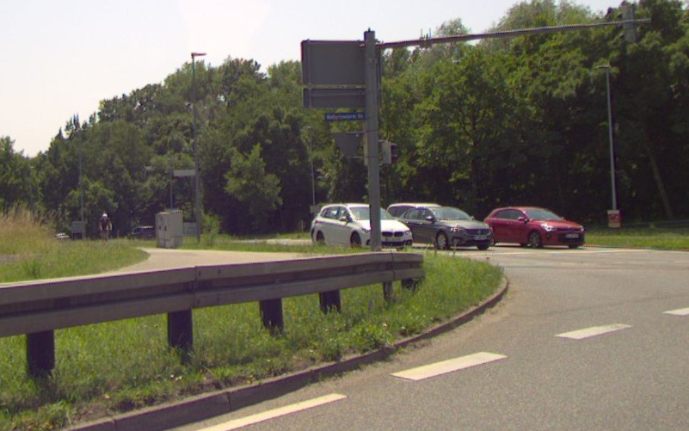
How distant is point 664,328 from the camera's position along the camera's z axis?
398 inches

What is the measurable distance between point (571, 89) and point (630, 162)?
6607 millimetres

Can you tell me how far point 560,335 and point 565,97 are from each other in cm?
4486

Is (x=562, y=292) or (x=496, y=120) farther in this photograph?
(x=496, y=120)

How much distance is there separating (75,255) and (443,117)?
38.7 metres

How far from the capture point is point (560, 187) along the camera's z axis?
66213 mm

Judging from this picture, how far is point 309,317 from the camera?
8227 mm

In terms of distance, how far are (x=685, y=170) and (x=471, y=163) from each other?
11.5m

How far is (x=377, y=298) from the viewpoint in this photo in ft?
31.8

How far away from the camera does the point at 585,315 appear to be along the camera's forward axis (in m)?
10.9

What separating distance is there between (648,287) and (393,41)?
977cm

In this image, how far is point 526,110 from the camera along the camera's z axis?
2112 inches

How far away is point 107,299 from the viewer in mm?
5492

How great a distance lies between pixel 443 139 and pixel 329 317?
46.7 m

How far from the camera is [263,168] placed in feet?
251

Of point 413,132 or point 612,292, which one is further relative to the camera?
point 413,132

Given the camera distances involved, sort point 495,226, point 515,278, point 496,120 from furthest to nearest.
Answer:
point 496,120 > point 495,226 > point 515,278

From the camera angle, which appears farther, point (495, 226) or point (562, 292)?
point (495, 226)

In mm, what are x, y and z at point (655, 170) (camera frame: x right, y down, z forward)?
(18656, -2780, 58899)

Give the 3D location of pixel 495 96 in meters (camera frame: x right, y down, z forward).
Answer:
(8.59, -6.81, 53.86)

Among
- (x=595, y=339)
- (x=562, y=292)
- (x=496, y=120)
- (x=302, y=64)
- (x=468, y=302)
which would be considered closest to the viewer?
(x=595, y=339)

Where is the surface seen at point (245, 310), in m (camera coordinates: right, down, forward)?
(-1.00, 0.93, 8.60)

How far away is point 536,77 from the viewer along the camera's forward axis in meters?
58.0
